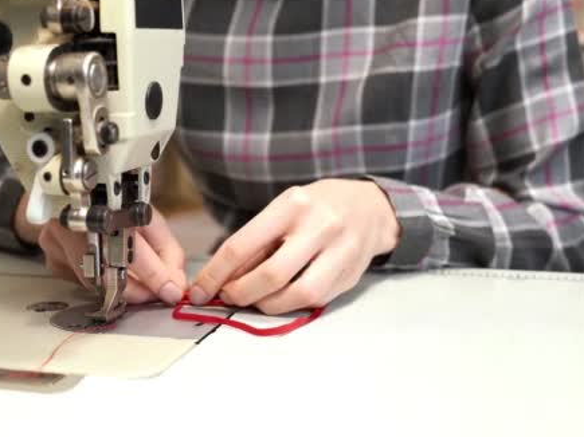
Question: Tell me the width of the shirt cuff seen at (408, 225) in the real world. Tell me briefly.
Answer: Looks like 7.0 cm.

